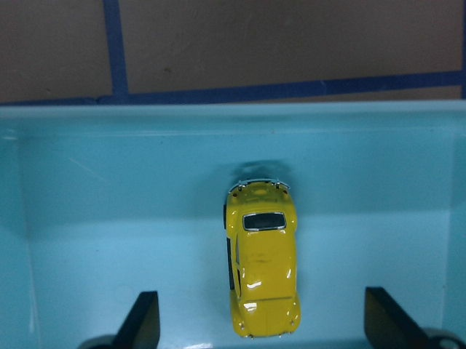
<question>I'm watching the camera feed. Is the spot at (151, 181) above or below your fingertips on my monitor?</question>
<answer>above</answer>
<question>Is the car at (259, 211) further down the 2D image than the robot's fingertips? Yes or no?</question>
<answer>no</answer>
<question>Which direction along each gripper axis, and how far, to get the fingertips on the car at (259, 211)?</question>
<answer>right 3 mm, up 32 mm, forward 41 mm</answer>
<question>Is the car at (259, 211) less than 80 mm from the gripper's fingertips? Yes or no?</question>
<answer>yes</answer>
